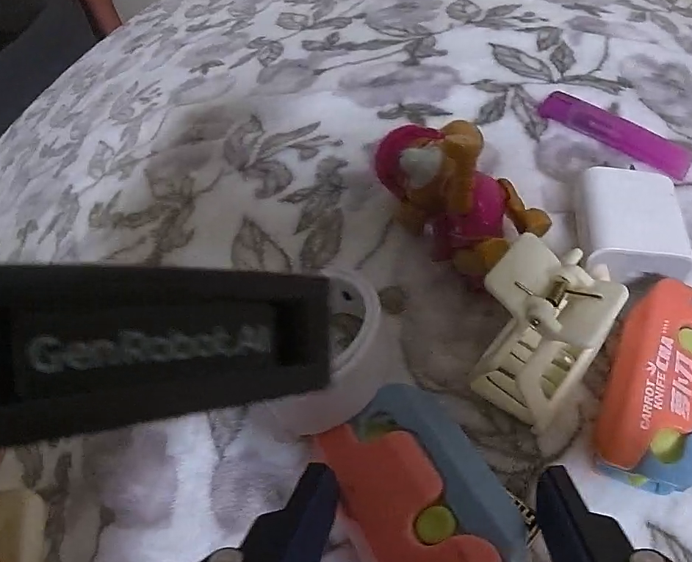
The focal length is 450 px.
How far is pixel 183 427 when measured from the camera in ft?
0.546

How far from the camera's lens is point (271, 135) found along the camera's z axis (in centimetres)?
25.0

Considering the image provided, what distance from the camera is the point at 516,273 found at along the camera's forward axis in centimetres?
11.5

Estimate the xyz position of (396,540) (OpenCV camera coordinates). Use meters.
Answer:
(0.011, 0.063, 0.098)

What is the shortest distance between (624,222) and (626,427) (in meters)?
0.072

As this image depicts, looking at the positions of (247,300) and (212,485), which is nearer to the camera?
(247,300)

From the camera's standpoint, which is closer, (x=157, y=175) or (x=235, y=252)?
(x=235, y=252)

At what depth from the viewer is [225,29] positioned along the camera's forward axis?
0.384 metres

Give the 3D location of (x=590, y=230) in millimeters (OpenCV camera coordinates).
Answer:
(84, -20, 141)

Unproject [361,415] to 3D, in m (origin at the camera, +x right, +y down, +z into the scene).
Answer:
(0.004, 0.040, 0.131)

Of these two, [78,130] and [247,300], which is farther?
[78,130]

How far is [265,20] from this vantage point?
1.204ft

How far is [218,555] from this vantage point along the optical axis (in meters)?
0.075

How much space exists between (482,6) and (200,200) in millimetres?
249

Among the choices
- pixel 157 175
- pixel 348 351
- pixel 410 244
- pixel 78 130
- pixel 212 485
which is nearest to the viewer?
pixel 348 351

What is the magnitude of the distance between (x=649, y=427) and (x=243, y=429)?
13.8 cm

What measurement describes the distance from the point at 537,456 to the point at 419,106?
187 millimetres

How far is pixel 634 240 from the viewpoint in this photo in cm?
13.1

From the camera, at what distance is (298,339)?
0.076 metres

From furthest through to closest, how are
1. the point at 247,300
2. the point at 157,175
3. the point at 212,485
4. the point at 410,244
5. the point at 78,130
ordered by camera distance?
the point at 78,130
the point at 157,175
the point at 410,244
the point at 212,485
the point at 247,300

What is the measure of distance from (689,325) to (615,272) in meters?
0.033

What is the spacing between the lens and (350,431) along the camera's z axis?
0.421 feet

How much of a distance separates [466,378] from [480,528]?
61 millimetres
